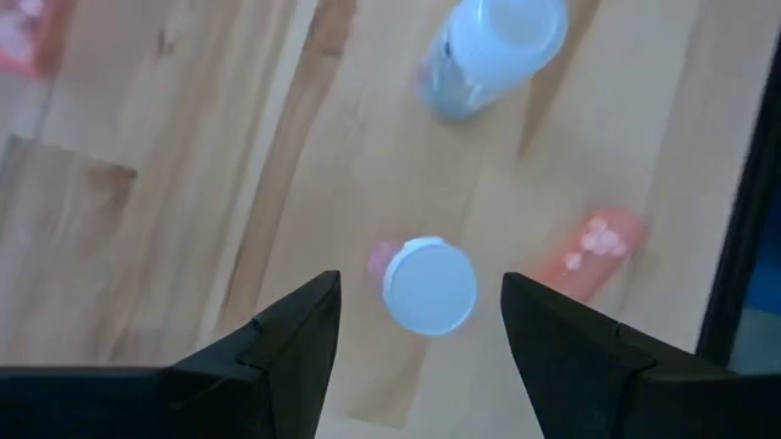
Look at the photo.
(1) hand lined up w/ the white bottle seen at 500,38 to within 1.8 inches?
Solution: no
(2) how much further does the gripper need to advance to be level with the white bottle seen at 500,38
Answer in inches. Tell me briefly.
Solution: Around 1.1 inches to go.
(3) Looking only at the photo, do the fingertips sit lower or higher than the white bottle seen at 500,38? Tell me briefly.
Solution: In the photo, the fingertips appear lower than the white bottle seen at 500,38.
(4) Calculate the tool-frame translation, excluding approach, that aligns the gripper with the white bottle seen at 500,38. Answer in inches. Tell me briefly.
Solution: It's 0.8 inches to the right and 2.6 inches up.
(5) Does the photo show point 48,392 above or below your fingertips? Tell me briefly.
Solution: Point 48,392 appears below the fingertips in the photo.
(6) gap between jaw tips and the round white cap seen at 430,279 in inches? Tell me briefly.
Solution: Roughly 0.3 inches.
